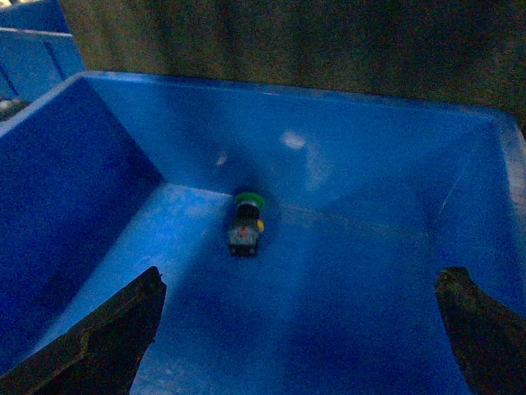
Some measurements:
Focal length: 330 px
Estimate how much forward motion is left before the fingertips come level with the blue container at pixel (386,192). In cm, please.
The blue container at pixel (386,192) is 25.2 centimetres ahead.
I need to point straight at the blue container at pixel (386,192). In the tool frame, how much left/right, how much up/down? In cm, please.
In the gripper frame, pointing the fingers straight at the blue container at pixel (386,192) calls for a shift of 11.9 centimetres right and 10.4 centimetres down.
